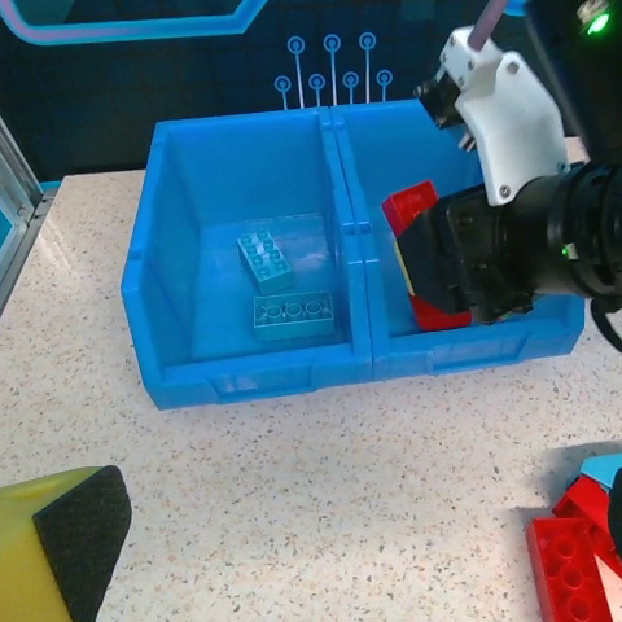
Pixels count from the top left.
- the light blue brick @ (599, 467) left or right of hand: right
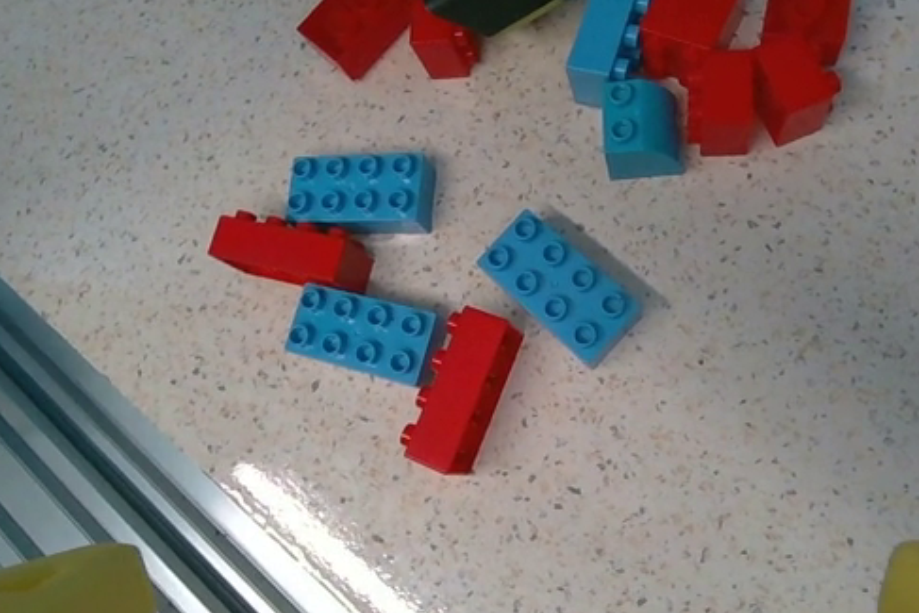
- the red lego @ (472, 364) left or right of hand: left
